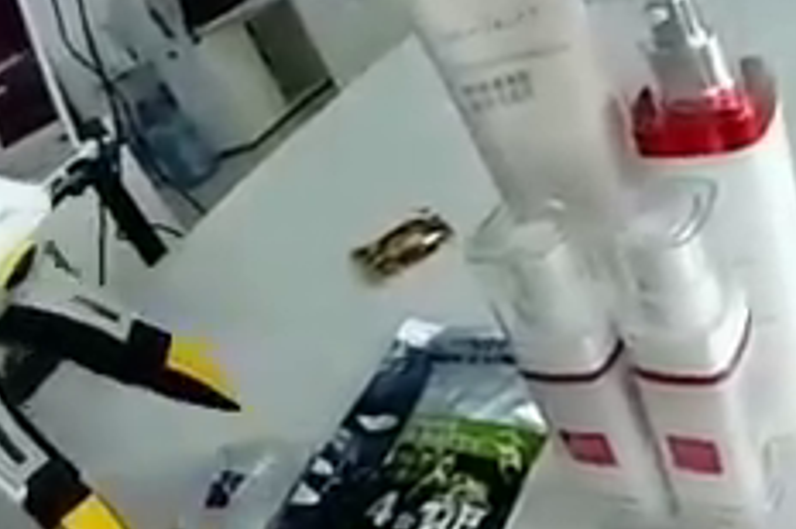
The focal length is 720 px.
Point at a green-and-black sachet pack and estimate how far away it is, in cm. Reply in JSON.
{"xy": [416, 479], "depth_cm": 29.0}
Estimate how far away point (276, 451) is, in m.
0.351
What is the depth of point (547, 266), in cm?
17.6
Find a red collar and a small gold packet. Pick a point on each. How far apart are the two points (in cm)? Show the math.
Red collar: pixel (694, 125), depth ≈ 17.6 cm
Small gold packet: pixel (399, 252), depth ≈ 46.6 cm
Offset across the image ≈ 10.2 cm
Depth offset = 46.6 - 17.6 = 29.0 cm
Total distance = sqrt(offset across the image^2 + depth offset^2) = sqrt(10.2^2 + 29.0^2) = 30.7 cm
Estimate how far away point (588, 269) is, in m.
0.178
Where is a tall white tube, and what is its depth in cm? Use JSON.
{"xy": [509, 56], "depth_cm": 19.9}
